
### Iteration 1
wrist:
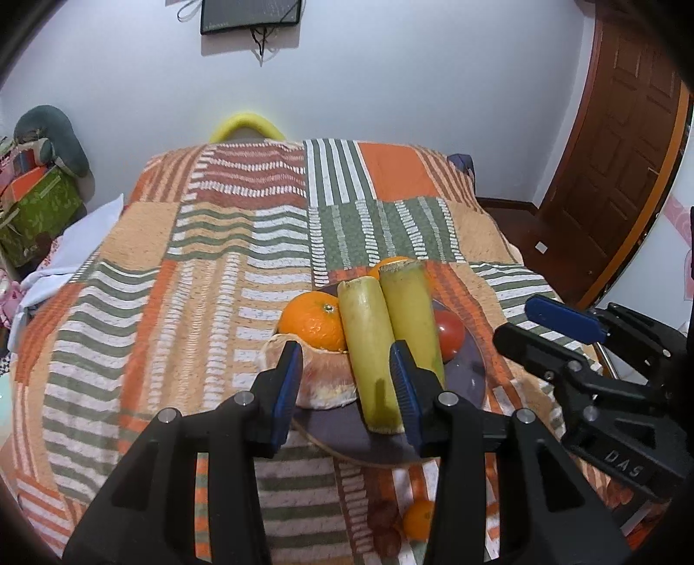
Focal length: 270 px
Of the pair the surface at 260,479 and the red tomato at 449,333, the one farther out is the red tomato at 449,333.
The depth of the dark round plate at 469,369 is 22 centimeters.

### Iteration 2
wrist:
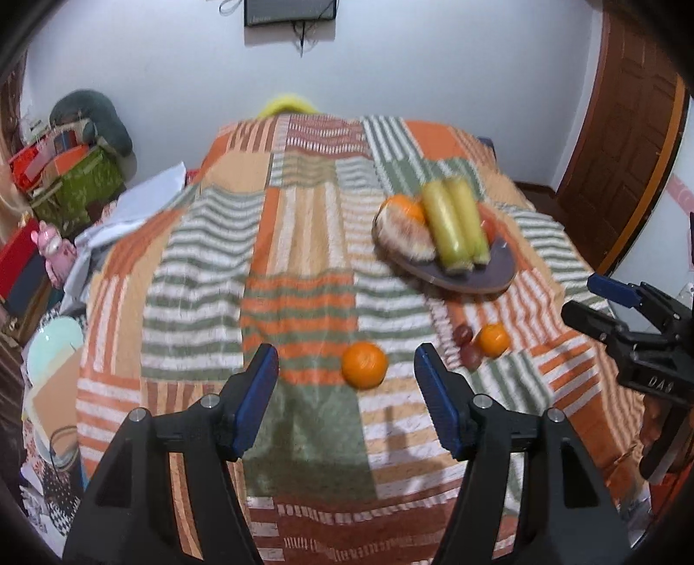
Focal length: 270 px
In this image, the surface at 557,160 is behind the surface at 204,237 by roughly 124 centimeters.
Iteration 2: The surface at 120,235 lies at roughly 41 centimeters from the camera.
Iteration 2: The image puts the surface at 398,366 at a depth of 22 centimeters.
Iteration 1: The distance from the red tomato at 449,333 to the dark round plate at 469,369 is 5 centimeters.
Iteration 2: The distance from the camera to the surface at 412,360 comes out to 22 centimeters.
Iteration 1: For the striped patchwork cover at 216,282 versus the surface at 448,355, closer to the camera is the surface at 448,355.
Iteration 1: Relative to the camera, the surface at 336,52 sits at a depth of 83 centimeters.
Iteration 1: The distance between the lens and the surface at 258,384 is 9 centimeters.
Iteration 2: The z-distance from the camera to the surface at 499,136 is 136 centimeters.
